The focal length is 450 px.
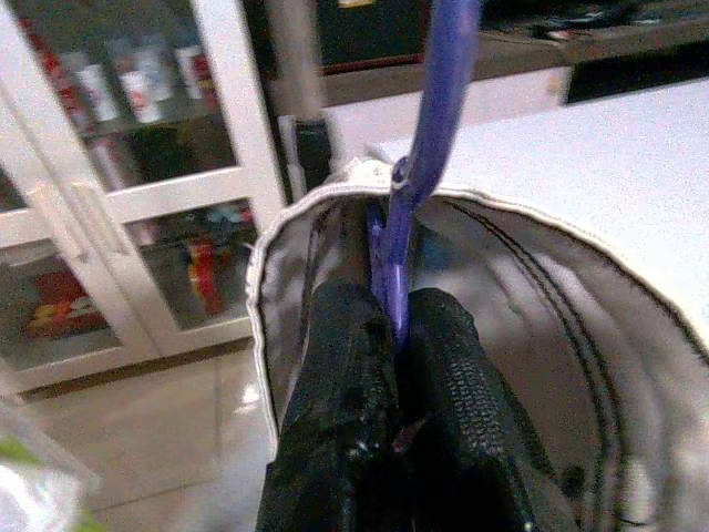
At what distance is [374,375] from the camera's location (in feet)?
0.204

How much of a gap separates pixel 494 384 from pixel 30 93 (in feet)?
2.749

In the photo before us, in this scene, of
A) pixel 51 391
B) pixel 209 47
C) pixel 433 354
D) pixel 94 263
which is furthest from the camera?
pixel 51 391

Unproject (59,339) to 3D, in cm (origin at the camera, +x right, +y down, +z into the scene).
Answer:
(-67.3, 17.6, 101.1)

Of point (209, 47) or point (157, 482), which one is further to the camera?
point (157, 482)

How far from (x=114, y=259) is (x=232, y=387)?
14.57 inches

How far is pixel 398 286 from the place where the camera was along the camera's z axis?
0.080 meters

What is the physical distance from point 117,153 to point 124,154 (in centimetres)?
1.1

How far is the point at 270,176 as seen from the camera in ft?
2.708

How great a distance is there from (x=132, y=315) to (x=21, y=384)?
32.1 cm

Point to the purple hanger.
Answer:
(427, 122)

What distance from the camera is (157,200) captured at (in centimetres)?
80.8

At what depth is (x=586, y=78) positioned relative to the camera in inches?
35.06

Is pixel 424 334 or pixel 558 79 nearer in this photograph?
pixel 424 334

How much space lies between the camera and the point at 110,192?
0.790 metres

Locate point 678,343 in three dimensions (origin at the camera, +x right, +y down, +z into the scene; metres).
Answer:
(0.059, 0.015, 0.082)

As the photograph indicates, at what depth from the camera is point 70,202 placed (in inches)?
30.31

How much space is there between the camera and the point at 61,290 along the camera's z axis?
0.946 m
